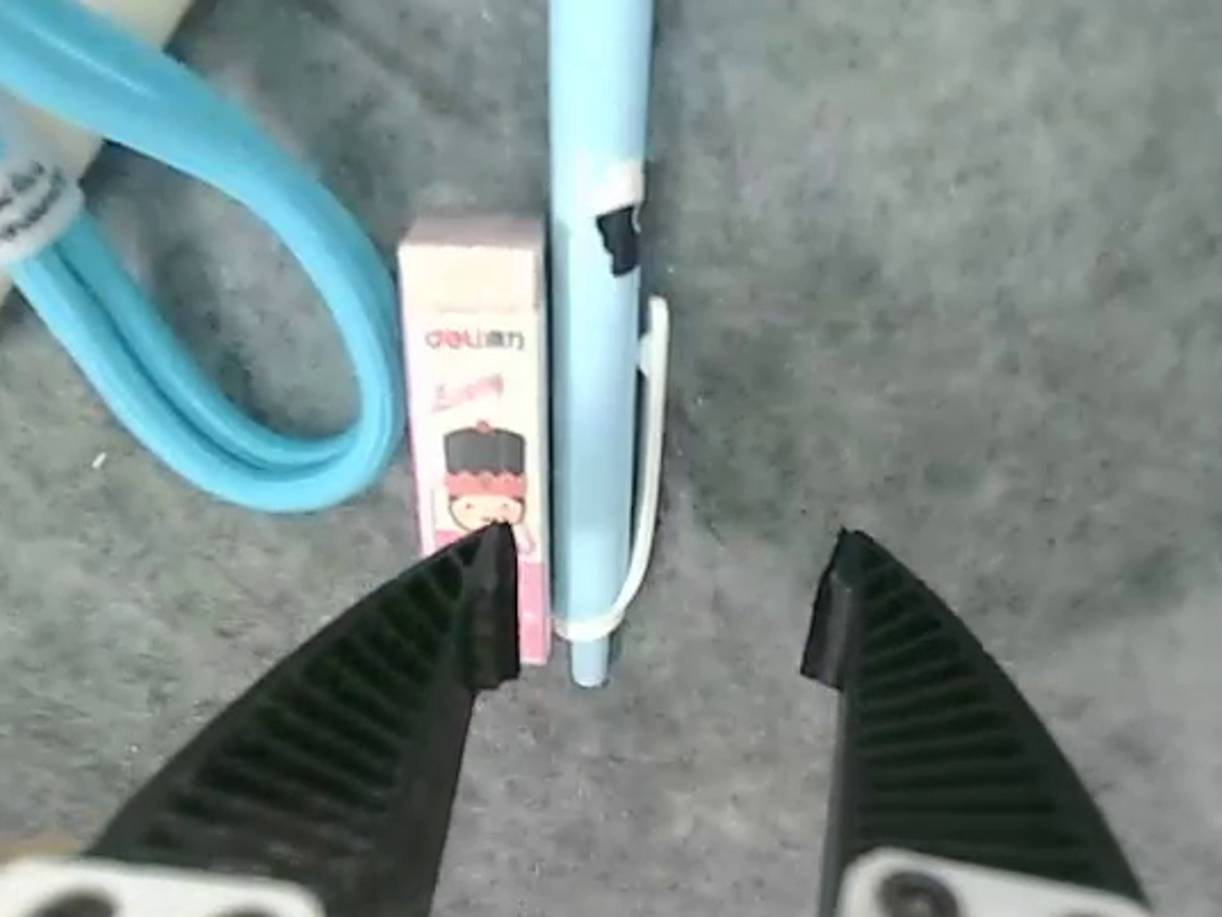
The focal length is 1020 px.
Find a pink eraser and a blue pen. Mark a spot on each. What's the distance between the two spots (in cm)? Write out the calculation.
Pink eraser: at (473, 375), depth ≈ 12.2 cm
Blue pen: at (603, 124), depth ≈ 11.6 cm
Gap across the image ≈ 3.2 cm
Depth gap = 12.2 − 11.6 = 0.6 cm
Straight-line distance = √(gap across the image² + depth gap²) = √(3.2² + 0.6²) = 3.3 cm
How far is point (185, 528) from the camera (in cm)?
15.1
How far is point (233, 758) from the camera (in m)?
0.089
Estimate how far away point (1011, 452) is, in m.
0.140
